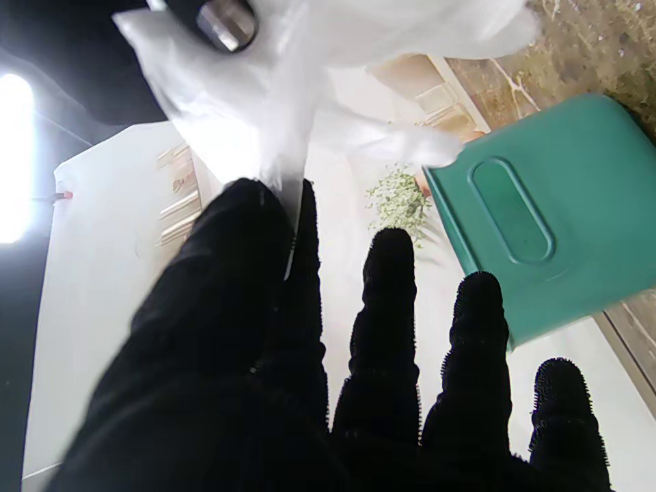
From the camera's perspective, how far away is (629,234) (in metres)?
0.223

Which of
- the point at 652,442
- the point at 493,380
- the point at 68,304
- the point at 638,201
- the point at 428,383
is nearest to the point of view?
the point at 493,380

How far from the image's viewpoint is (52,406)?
96.9cm

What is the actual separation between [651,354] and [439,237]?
35.9cm

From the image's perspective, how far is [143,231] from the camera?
1054 millimetres

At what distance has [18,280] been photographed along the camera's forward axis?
2.027m

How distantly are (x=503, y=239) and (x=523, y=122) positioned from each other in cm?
10.3

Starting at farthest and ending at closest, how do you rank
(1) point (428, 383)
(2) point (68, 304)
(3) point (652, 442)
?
1. (2) point (68, 304)
2. (1) point (428, 383)
3. (3) point (652, 442)

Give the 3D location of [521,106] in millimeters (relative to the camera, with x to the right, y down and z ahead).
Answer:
(235, -169, 438)

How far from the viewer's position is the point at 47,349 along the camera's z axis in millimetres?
1058

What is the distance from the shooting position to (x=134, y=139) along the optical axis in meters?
1.246

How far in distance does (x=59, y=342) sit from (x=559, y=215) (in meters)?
1.220

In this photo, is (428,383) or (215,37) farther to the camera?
(428,383)

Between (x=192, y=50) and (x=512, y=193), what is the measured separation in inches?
8.30

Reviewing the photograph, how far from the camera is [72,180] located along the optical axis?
1.325 metres

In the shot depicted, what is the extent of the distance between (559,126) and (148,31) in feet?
0.859

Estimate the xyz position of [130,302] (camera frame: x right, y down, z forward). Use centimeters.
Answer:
(-49.6, 14.3, 97.6)

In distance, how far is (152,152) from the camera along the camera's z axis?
3.844 feet

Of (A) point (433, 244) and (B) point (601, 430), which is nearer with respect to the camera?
(B) point (601, 430)

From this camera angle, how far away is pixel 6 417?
72.57 inches

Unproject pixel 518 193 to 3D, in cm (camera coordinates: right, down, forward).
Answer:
(12.9, -3.5, 24.5)

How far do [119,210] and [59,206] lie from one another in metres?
0.324

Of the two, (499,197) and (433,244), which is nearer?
(499,197)
